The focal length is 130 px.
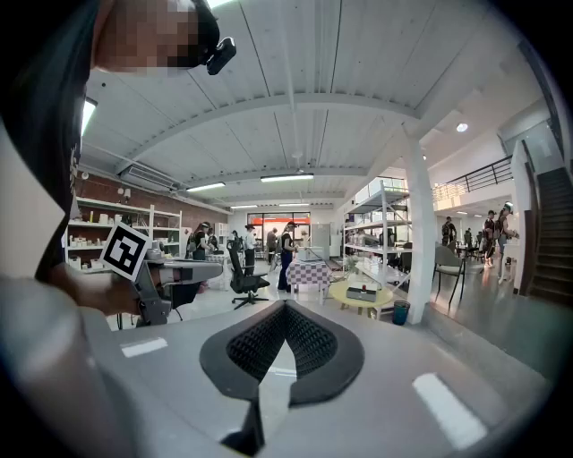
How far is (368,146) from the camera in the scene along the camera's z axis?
2040 millimetres

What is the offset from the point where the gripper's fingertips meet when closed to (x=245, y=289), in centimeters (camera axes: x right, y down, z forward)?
(-60.2, 81.1, 180.6)

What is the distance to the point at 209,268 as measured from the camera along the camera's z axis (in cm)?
22.2

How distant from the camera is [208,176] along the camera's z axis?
128.54 inches

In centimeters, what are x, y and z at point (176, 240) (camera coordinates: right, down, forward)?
(-329.7, 23.6, 343.6)

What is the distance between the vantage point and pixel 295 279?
7.244 feet

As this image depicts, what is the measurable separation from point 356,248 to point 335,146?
6.690 feet

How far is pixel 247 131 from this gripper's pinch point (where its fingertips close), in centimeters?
247.4

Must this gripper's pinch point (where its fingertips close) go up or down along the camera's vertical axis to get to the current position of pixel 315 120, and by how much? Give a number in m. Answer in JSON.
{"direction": "up", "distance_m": 1.674}

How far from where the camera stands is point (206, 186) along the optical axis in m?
3.08

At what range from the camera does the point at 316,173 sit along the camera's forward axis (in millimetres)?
3026

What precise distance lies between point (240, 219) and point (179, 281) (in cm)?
530.8

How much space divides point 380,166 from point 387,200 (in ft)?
2.80

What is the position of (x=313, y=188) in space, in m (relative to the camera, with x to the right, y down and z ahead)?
(0.957, -1.522, 4.489)

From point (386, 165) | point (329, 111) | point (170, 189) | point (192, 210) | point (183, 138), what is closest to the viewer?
point (329, 111)

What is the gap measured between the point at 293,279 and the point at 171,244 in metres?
3.57

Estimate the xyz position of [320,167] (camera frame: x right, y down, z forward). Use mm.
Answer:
(840, -1558, 3019)

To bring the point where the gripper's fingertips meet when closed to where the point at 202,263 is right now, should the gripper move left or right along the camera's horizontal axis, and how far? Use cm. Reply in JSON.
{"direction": "left", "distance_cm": 14.1}

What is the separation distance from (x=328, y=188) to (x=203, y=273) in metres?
4.82

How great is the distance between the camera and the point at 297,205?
4.95 metres

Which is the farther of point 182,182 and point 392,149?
point 182,182

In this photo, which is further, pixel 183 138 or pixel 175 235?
pixel 175 235

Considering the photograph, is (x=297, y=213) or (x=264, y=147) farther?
(x=297, y=213)

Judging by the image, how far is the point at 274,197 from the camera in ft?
15.88

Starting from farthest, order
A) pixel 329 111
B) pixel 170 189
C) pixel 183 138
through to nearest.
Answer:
pixel 170 189 > pixel 183 138 > pixel 329 111

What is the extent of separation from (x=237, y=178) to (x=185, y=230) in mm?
2411

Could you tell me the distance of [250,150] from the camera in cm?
235.8
